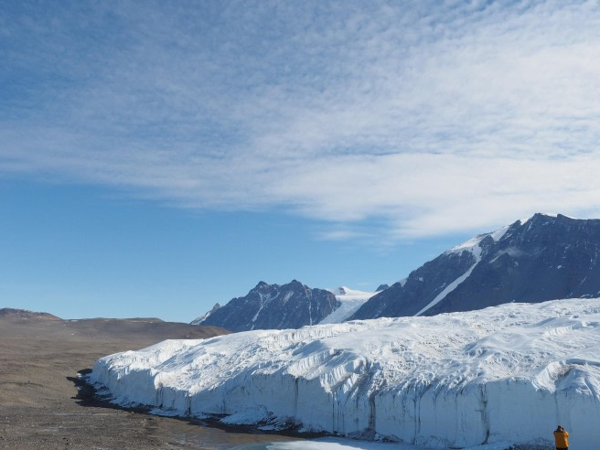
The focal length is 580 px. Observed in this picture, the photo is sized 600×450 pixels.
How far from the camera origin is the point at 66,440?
2196cm

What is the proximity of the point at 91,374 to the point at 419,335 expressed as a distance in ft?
104

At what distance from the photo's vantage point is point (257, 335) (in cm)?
4402

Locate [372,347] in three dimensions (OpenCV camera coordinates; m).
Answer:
(3.85, 6.51, 30.49)

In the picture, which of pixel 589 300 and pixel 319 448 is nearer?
pixel 319 448

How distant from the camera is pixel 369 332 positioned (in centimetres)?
3478

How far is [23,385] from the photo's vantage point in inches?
1521

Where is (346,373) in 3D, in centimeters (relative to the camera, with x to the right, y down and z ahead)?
(228, 739, 2841)

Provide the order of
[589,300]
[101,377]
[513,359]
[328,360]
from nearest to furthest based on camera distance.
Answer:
[513,359], [328,360], [589,300], [101,377]

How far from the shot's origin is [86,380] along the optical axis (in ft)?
156

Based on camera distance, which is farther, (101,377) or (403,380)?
(101,377)

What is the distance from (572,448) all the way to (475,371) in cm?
497

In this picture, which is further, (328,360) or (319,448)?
(328,360)

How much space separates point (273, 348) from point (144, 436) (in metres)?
13.9

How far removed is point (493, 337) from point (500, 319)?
737cm

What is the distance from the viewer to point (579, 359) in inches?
930

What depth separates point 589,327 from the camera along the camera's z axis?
29.2 metres

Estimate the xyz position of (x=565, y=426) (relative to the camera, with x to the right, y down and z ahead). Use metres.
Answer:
(9.66, 7.36, 21.02)

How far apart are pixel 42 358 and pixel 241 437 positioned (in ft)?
144

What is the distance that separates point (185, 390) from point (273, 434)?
26.6ft

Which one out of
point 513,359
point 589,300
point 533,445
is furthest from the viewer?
point 589,300

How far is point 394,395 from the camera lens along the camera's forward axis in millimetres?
25414

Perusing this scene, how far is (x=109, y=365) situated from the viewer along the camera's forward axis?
45.6 metres
